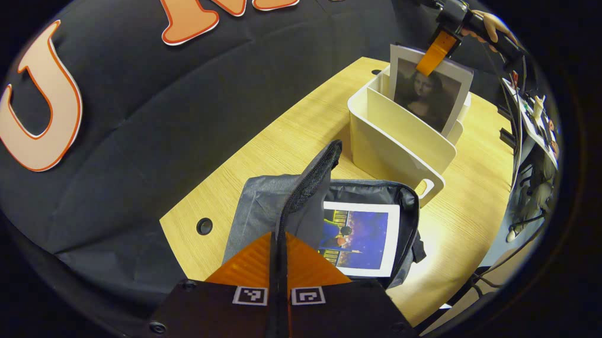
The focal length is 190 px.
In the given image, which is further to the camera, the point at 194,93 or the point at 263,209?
the point at 263,209

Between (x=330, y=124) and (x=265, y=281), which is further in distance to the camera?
(x=330, y=124)

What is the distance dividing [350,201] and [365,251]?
121 mm

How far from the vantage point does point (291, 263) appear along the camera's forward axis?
0.10 meters

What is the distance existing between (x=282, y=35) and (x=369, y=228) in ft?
1.83

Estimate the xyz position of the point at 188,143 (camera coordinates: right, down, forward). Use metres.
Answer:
(-0.273, -0.069, 0.398)

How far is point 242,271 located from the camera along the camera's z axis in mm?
86

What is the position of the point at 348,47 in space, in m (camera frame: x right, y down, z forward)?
(0.231, -0.588, 0.643)

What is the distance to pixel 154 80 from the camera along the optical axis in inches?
9.09

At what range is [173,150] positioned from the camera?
37.4 centimetres

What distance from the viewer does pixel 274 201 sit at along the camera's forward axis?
1.374 ft

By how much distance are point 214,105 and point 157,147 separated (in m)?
0.17

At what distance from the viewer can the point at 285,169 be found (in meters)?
0.51

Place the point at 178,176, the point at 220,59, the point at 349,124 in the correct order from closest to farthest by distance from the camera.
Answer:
the point at 220,59 → the point at 178,176 → the point at 349,124

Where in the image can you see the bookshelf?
(400, 137)

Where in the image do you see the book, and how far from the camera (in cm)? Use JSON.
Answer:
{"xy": [358, 237], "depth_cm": 32.9}

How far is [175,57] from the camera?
0.23 meters

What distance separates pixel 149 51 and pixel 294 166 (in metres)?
0.46

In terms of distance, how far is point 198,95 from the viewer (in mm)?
333
